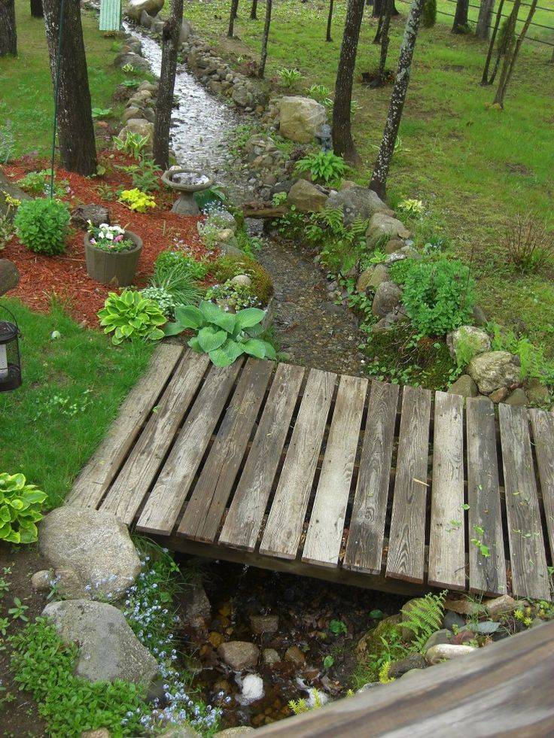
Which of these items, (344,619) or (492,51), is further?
(492,51)

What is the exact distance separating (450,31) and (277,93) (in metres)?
10.1

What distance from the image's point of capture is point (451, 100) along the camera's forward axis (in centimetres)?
1378

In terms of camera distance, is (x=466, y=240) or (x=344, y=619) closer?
(x=344, y=619)

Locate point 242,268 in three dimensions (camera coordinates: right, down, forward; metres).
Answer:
(-0.36, -1.05, 6.84)

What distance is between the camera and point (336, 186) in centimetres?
920

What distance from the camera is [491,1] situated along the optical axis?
63.2 feet

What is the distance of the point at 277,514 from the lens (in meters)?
4.21

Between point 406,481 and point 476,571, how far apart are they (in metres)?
0.77

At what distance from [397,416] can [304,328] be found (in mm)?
2383

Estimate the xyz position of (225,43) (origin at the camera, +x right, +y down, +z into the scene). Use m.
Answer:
(-1.32, -8.33, 16.80)

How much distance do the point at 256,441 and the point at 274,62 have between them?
43.5ft

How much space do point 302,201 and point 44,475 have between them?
585 cm

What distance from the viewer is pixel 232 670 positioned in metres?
3.92

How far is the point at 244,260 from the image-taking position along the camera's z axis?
277 inches

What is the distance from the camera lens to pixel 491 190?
988 centimetres

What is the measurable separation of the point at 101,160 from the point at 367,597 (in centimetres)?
664

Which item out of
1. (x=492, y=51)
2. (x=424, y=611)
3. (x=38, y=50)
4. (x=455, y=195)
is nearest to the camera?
(x=424, y=611)

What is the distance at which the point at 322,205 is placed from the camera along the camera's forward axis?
28.8ft

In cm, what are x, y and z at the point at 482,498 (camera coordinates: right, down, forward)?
(140, 88, 448)

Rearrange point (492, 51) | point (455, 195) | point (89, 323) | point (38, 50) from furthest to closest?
point (492, 51) > point (38, 50) > point (455, 195) > point (89, 323)

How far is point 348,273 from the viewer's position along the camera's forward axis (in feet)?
25.9
